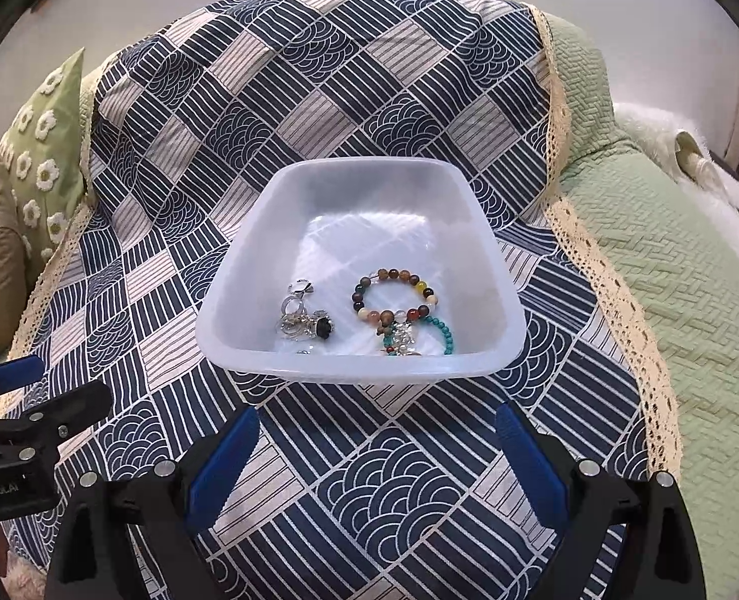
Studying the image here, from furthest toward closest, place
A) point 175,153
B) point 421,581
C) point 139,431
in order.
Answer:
point 175,153
point 139,431
point 421,581

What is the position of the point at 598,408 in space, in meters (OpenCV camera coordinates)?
(0.168, 0.077, 0.171)

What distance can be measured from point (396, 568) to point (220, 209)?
435 mm

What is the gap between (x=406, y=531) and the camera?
5.84 inches

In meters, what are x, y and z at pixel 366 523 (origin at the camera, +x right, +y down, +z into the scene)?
(-0.002, 0.135, 0.153)

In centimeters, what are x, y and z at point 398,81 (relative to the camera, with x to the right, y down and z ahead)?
(3.2, -25.7, 29.8)

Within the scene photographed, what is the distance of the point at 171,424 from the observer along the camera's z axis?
19.4 centimetres

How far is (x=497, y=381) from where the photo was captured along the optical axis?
0.215 meters

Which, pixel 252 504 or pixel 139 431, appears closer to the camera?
pixel 252 504

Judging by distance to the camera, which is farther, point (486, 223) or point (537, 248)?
point (537, 248)

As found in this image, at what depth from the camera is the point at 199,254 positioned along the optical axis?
0.340 metres

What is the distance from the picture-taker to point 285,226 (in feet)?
1.048

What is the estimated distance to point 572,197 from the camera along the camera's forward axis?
0.311 meters

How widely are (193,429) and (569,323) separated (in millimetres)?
314

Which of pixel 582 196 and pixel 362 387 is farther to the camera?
pixel 582 196

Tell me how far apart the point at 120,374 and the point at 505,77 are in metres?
0.536

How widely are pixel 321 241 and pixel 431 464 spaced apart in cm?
25.8

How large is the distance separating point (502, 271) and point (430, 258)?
4.73 inches

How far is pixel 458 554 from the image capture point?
0.439 ft

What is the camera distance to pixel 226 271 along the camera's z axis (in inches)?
8.40

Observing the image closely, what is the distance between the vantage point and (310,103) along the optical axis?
1.020 feet

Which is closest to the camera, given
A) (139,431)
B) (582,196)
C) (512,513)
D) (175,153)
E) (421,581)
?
(421,581)

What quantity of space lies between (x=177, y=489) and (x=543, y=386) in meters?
0.235
